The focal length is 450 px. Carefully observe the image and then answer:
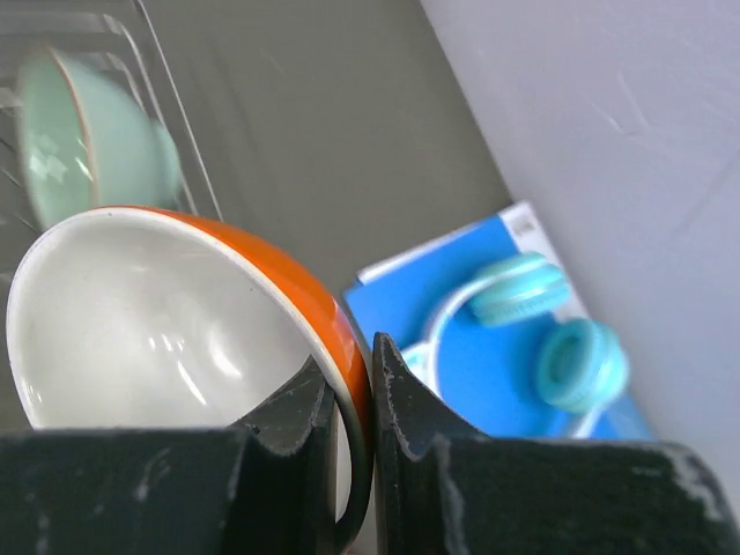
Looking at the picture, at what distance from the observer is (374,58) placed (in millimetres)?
476

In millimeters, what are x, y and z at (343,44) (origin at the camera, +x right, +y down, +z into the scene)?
(-27, -244, 464)

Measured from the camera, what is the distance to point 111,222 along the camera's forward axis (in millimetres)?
125

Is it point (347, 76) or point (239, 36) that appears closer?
point (239, 36)

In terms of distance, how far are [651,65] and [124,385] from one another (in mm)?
461

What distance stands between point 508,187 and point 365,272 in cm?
21.2

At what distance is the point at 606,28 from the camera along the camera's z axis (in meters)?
0.408

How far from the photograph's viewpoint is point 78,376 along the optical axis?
15.2 centimetres

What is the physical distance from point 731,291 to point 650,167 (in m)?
0.131

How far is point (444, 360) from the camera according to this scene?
41.8cm

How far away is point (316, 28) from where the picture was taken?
45.5 cm

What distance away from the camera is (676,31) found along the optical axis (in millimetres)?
366

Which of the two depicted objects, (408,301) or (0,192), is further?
(408,301)

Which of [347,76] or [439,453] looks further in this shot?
[347,76]

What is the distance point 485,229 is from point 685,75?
209 mm

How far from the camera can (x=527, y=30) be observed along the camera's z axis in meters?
0.472

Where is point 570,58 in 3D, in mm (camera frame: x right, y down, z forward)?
(199, -221, 445)

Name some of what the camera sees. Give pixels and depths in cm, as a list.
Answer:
- orange bowl [172, 323]: 16.1 cm
